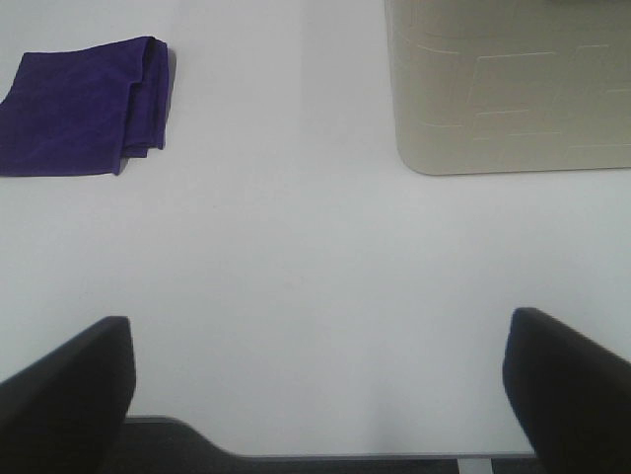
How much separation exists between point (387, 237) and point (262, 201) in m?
0.115

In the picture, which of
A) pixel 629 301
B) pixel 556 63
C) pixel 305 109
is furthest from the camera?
pixel 305 109

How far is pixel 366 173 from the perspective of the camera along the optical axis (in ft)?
1.462

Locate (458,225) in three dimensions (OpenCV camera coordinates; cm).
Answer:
(11.9, 0.5, 40.9)

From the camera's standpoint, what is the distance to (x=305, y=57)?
53.9 cm

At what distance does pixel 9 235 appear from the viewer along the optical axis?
1.430 feet

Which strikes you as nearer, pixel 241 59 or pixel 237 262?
pixel 237 262

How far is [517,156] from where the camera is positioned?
0.407m

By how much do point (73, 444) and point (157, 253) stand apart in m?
0.335

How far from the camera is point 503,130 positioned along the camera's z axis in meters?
0.377

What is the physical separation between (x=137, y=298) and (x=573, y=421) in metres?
0.355

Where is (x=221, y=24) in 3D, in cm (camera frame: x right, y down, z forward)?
(-11.0, -22.9, 58.1)

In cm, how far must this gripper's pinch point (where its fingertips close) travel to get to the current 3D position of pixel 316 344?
24.9

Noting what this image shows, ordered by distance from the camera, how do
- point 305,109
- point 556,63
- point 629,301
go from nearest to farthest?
point 556,63
point 629,301
point 305,109

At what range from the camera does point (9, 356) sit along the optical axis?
0.374m

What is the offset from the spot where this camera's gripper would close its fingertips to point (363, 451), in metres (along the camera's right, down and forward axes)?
(0.031, 0.118, 0.201)

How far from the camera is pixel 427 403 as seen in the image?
1.098 feet

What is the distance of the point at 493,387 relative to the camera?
33.7cm

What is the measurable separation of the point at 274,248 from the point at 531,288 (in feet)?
0.664

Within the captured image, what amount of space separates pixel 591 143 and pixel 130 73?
435mm

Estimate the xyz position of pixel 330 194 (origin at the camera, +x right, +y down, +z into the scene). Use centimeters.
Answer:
(1.3, -2.3, 43.6)

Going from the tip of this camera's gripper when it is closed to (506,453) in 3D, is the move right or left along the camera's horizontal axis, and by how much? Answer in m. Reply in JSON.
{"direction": "right", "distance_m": 0.120}

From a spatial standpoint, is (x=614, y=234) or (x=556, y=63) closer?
(x=556, y=63)

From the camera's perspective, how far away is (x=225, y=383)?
352mm

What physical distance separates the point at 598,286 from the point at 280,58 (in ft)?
1.236

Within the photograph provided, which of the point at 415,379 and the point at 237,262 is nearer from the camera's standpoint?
the point at 415,379

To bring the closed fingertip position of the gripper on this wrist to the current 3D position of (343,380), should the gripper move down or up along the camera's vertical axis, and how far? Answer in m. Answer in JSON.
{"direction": "down", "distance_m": 0.081}
